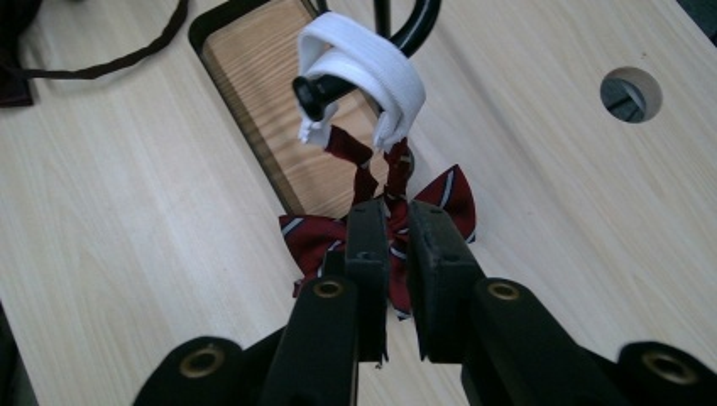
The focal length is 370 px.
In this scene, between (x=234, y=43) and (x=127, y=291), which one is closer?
(x=127, y=291)

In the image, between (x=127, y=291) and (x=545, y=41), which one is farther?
(x=545, y=41)

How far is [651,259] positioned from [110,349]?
41.4 centimetres

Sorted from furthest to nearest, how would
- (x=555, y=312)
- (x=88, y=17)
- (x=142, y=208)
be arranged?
(x=88, y=17) → (x=142, y=208) → (x=555, y=312)

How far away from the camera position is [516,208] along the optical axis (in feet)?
0.94

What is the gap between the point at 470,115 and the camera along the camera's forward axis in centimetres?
30.0

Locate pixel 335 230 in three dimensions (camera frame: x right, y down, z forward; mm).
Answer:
(-15, 19, 246)

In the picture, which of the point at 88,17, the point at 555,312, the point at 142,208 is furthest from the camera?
the point at 88,17

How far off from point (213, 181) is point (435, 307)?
10.25 inches

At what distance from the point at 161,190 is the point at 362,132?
0.17m

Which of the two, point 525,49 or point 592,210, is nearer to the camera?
point 592,210

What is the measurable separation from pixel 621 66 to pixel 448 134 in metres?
0.16

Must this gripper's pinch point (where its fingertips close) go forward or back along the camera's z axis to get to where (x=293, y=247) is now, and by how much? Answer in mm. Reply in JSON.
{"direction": "forward", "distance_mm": 142}

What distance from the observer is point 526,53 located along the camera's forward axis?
30.8 cm

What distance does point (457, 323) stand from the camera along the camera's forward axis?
0.243 feet

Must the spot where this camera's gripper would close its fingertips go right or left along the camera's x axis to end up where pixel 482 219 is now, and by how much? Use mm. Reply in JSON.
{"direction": "right", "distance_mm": 88}

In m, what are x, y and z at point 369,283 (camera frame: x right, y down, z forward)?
(0.002, 0.016, 0.073)

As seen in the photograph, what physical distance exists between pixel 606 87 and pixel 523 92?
0.239ft

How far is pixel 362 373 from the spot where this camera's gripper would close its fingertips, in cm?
19.5

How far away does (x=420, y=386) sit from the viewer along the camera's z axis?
0.27m

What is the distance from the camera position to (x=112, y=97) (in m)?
0.31

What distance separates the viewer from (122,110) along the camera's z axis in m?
0.31

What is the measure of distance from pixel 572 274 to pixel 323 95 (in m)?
0.26

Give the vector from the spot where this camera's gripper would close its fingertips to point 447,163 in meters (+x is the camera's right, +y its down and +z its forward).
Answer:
(0.062, -0.038, 0.181)

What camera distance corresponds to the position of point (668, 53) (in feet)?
1.00

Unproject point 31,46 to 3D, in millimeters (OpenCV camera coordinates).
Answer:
(-288, -138, 323)

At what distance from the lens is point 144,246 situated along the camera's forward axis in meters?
0.29
